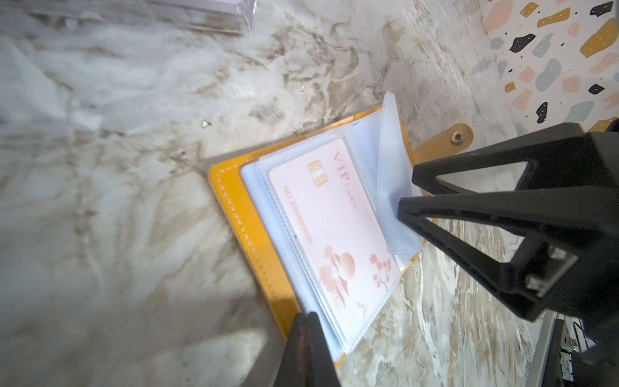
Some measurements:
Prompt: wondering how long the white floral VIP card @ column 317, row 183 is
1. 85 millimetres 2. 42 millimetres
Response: 1

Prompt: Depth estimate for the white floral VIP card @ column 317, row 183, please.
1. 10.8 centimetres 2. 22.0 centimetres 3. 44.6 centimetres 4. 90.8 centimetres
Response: 1

